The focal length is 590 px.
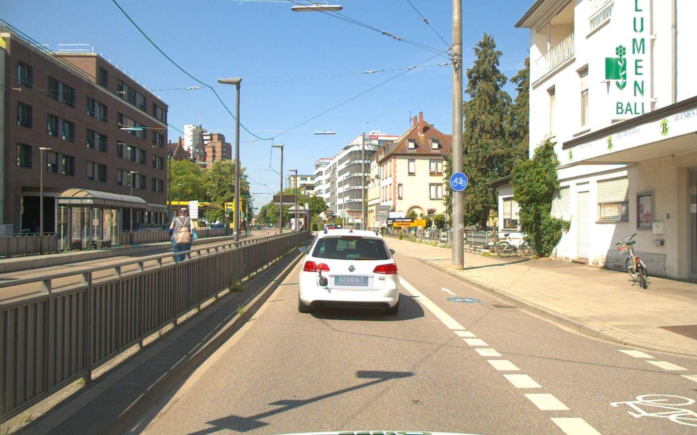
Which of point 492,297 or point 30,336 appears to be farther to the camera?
point 492,297

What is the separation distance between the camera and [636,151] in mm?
14459

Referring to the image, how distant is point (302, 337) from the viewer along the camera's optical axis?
850 centimetres

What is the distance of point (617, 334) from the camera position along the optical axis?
8.52 metres

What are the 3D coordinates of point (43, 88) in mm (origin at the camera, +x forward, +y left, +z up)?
(46745, 24760, 9532)

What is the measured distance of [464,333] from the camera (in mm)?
8831

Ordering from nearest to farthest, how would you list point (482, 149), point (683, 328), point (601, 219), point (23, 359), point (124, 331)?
1. point (23, 359)
2. point (124, 331)
3. point (683, 328)
4. point (601, 219)
5. point (482, 149)

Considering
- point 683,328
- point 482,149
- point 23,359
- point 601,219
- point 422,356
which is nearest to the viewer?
point 23,359

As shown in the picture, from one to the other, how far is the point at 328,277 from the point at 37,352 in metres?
5.28

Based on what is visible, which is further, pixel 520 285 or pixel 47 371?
pixel 520 285

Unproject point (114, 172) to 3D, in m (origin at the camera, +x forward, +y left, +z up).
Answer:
(61.81, 25.31, 4.20)

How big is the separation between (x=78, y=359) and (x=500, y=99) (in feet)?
149

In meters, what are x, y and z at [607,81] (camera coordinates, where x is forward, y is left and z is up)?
(16.50, -7.14, 3.55)

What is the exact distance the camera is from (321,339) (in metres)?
8.01

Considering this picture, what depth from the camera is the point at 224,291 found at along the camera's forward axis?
1136 centimetres

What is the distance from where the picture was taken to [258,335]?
8336mm

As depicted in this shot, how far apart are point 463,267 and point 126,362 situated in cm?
1618

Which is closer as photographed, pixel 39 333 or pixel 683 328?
pixel 39 333

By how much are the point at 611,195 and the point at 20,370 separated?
18.2 meters

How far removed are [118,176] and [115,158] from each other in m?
1.86

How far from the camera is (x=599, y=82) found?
54.1 ft

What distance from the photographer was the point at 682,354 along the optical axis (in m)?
7.10

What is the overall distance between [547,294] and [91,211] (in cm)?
2730
